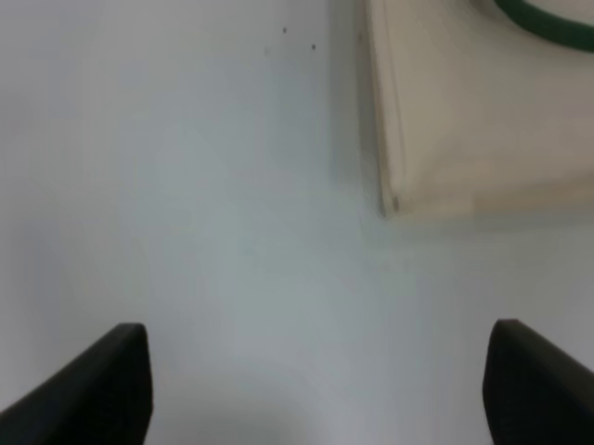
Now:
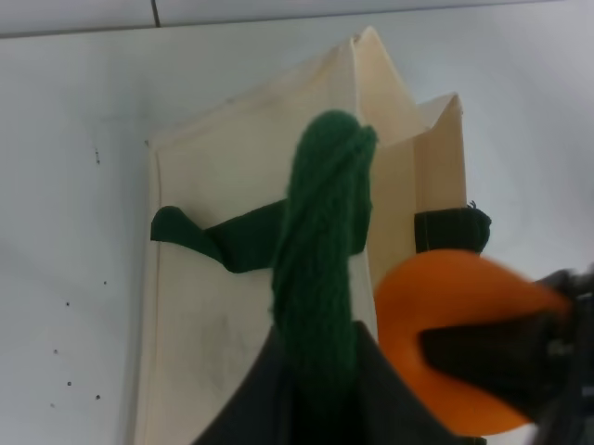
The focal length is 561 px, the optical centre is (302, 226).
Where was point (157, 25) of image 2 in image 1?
out of view
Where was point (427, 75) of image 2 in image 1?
out of view
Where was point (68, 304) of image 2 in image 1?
out of view
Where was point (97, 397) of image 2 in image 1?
[315, 43]
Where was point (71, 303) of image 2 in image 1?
out of view
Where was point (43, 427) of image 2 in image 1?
[260, 70]
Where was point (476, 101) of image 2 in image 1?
out of view
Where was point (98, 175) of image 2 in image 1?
out of view
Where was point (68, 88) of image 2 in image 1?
out of view
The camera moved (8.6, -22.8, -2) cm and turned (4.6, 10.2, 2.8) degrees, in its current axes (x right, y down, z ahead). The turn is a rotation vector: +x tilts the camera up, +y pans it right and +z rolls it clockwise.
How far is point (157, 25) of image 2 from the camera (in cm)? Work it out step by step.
In image 1: out of view, so can't triangulate
Estimated depth ≈ 48.8 cm
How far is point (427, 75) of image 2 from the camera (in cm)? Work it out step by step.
In image 1: out of view, so can't triangulate
Estimated depth ≈ 50.5 cm
